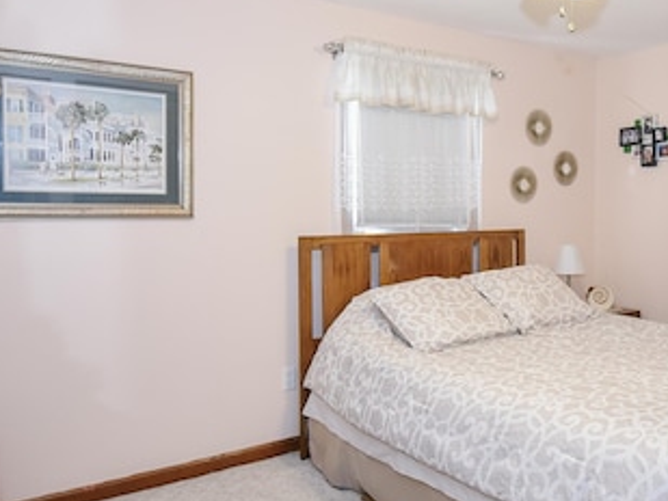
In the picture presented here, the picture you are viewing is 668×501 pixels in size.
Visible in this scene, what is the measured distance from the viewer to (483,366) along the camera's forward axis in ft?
7.89

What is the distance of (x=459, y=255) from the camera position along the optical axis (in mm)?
3638

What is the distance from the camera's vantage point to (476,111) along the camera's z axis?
12.0 feet

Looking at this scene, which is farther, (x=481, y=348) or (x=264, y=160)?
(x=264, y=160)

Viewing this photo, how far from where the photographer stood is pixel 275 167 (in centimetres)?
327

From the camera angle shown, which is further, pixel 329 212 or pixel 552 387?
pixel 329 212

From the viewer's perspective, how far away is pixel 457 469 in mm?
2079

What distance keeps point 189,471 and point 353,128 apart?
1.89 metres

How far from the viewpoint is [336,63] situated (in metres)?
3.35

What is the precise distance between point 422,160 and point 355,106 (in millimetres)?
516

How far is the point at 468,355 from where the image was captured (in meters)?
2.59

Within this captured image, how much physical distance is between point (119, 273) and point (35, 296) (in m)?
0.32

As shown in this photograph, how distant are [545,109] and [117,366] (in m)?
2.98

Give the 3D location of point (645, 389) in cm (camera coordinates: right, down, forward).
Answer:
(105, 47, 196)

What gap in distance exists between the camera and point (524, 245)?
12.8 ft

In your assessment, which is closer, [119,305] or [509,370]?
[509,370]

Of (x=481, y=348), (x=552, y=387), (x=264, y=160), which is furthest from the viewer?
(x=264, y=160)

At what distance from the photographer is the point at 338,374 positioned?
2.90 metres

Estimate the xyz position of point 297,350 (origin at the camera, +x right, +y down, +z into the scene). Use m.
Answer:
(-0.16, 0.52, 3.37)

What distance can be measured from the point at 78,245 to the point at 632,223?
3.35 metres

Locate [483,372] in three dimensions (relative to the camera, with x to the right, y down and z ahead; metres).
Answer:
(0.58, 0.46, 2.32)

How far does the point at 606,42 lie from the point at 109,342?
3.34 meters

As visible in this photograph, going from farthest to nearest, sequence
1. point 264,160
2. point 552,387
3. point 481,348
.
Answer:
point 264,160
point 481,348
point 552,387
